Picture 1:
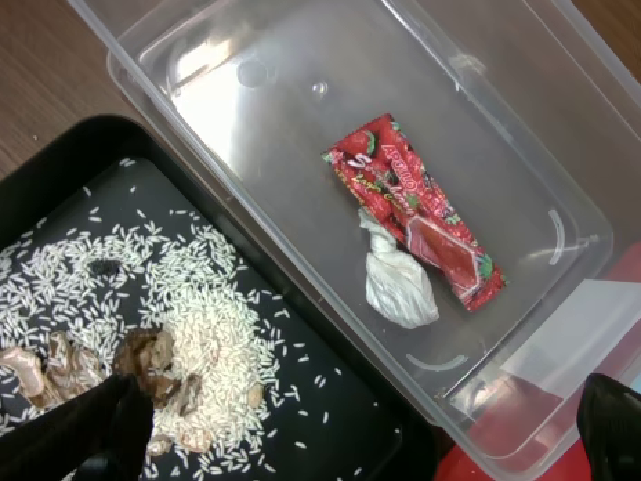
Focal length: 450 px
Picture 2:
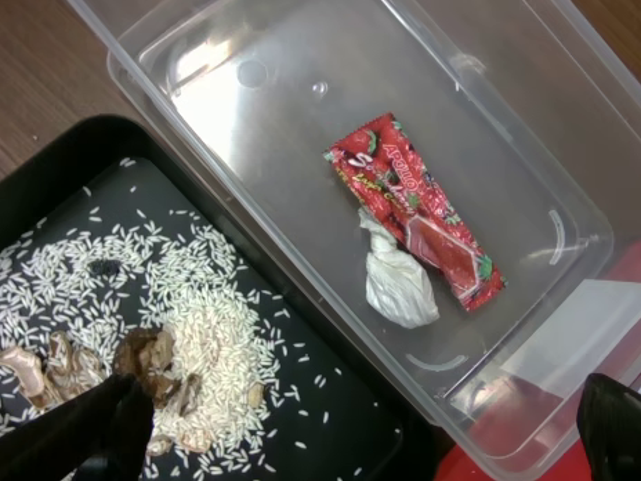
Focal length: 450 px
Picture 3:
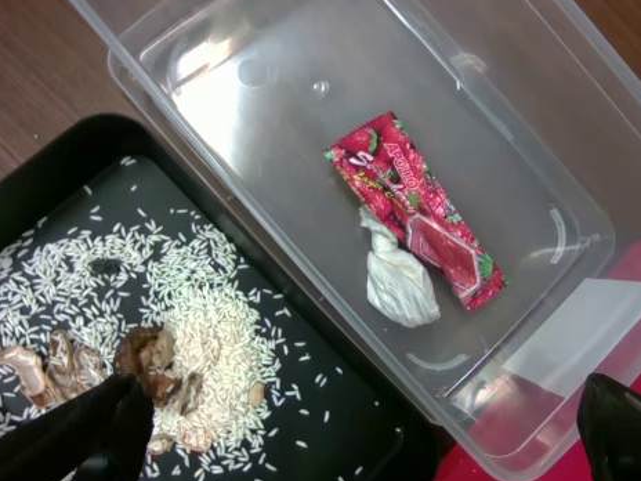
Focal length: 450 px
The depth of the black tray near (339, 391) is 11 inches.
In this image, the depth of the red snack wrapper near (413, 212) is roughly 11 inches.
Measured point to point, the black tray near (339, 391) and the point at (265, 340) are 2 inches apart.
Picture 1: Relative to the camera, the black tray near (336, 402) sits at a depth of 11 inches.
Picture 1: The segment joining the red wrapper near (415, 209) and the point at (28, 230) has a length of 9 inches.
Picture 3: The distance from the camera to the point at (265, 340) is 11 inches.
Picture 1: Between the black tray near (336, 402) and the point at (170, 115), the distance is 7 inches.
